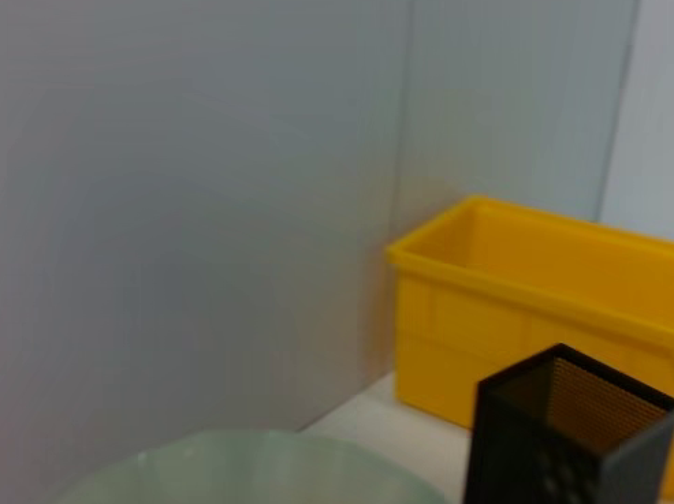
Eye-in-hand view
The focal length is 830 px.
The depth of the spot at pixel column 324, row 455 is 44.2 centimetres.
The depth of the spot at pixel column 555, row 480 is 38.4 centimetres.
The depth of the spot at pixel column 189, row 496 is 42.8 centimetres.
The depth of the spot at pixel column 92, row 37 is 34.0 centimetres.
The depth of the spot at pixel column 522, row 28 is 63.7 centimetres.
The depth of the spot at pixel column 529, row 261 is 61.8 centimetres.
